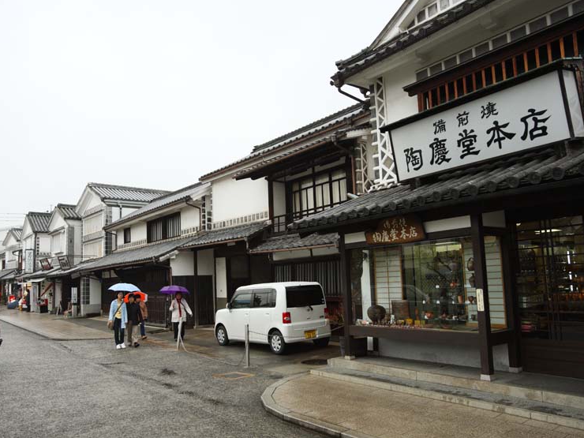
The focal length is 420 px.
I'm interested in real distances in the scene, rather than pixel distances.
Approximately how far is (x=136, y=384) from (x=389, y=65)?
8.95 meters

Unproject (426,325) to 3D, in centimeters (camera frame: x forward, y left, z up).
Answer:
(845, -266, -213)

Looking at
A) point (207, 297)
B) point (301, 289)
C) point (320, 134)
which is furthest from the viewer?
point (207, 297)

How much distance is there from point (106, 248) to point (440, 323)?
25.4m

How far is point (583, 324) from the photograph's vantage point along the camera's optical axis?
6.71m

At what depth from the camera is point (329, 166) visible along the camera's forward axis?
14.7m

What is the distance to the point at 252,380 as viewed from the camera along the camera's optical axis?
29.0 feet

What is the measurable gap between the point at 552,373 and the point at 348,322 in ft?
12.3

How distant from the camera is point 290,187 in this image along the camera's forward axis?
16481 mm

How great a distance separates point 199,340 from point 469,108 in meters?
11.5

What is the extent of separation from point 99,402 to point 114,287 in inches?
289

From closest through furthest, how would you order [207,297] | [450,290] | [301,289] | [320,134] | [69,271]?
[450,290] < [301,289] < [320,134] < [207,297] < [69,271]

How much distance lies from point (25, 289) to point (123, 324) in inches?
1140

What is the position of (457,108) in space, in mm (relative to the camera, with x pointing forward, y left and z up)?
(7748, -2928, 1952)

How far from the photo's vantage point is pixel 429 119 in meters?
8.15

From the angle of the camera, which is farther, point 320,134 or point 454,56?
point 320,134

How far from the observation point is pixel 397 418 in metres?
5.97

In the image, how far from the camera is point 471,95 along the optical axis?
7406 millimetres

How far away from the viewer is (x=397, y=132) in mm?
8727

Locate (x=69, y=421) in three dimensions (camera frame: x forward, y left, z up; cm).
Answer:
(628, 344, -312)

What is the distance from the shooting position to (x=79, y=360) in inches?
462

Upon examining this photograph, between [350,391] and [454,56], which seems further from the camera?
[454,56]
